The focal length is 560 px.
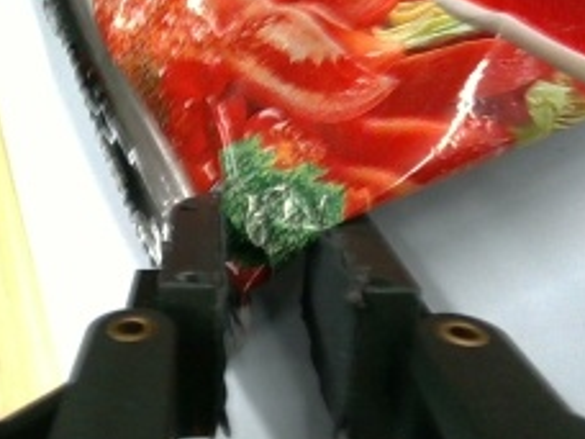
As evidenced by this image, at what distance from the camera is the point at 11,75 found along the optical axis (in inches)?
6.46

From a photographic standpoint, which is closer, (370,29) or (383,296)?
(383,296)

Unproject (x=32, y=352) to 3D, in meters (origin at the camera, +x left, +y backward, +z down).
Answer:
(0.066, -0.135, 0.034)

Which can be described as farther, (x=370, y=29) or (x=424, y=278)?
(x=424, y=278)

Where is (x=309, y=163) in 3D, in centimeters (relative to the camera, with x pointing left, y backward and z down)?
(-0.2, -9.2, -0.9)

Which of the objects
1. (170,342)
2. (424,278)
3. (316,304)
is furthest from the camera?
(424,278)

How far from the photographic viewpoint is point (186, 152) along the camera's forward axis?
10.1 centimetres

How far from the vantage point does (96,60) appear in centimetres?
12.5

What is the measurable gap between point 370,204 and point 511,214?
0.143 ft

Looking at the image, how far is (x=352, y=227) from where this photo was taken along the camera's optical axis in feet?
0.293

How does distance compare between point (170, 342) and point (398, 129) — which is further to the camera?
point (398, 129)

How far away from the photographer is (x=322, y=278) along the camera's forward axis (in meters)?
0.087

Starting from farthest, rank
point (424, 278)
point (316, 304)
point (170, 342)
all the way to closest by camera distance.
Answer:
point (424, 278), point (316, 304), point (170, 342)

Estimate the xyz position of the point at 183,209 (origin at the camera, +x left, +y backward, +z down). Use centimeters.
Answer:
(1.8, -9.1, -0.2)

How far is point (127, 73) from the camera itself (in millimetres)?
114

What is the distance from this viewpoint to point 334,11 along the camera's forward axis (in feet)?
0.318

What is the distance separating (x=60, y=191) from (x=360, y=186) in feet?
0.291

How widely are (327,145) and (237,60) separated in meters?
0.023

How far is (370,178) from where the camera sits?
0.089 metres

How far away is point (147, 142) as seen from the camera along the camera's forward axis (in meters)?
0.110

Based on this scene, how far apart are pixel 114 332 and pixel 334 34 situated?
0.061 metres
